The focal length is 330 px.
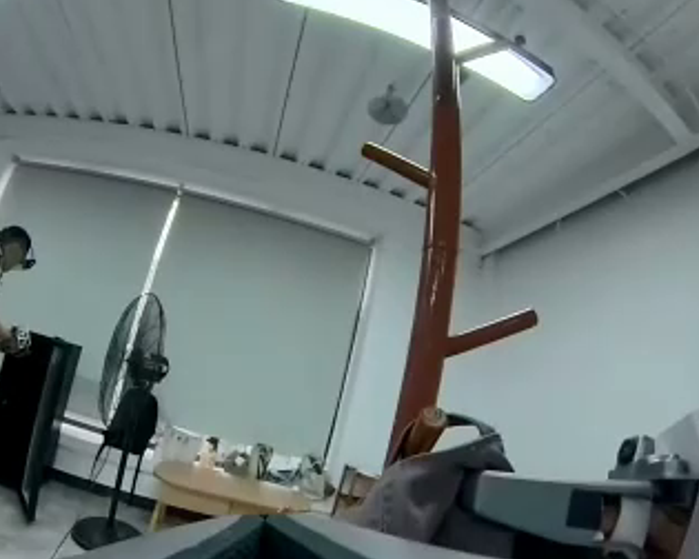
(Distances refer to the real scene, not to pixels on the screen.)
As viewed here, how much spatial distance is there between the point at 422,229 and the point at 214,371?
2129 mm

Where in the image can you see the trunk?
(431, 276)

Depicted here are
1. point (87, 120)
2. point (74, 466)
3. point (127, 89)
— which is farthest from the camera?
point (87, 120)

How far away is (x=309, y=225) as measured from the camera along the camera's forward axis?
2.93m

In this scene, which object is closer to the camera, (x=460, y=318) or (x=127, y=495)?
(x=127, y=495)

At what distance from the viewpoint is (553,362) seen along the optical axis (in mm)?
2203

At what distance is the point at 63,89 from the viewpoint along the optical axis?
1.93 metres

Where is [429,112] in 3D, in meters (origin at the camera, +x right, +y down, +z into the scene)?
(0.520, -1.045, 2.122)

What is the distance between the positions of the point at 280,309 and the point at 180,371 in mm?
940

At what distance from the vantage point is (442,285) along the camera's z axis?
0.31 m

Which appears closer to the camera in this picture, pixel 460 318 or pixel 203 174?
pixel 203 174

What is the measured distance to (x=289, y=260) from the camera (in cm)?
279.6

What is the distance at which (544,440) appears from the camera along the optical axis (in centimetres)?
199.6

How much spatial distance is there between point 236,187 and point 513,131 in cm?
199.9

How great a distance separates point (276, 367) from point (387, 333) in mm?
928

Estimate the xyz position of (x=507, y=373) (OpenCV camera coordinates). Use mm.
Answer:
(1240, 677, 2525)

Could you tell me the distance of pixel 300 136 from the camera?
2473 mm

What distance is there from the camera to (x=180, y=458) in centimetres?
188.7

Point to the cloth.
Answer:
(440, 489)
